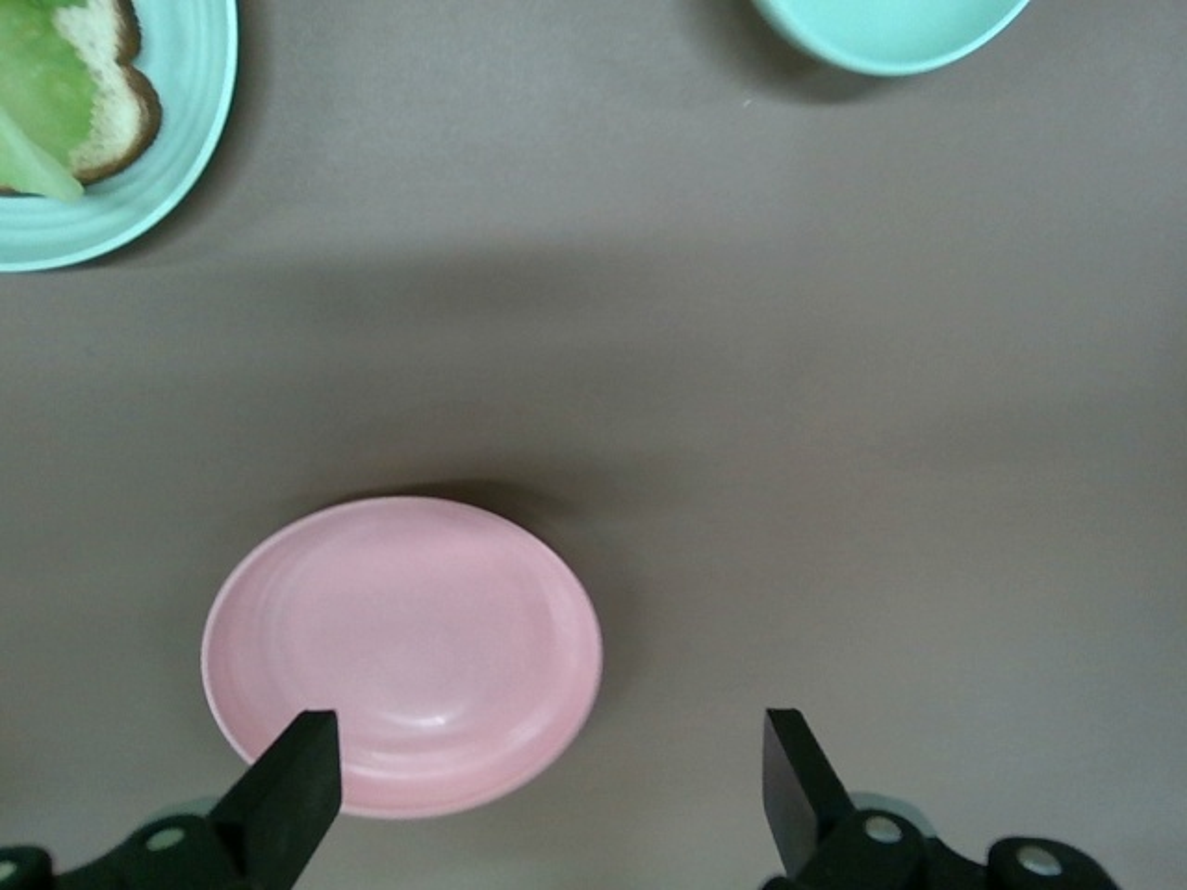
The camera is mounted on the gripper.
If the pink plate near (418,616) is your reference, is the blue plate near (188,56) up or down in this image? up
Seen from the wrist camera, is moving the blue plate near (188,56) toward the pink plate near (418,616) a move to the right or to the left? right
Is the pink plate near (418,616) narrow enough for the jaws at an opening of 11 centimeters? no
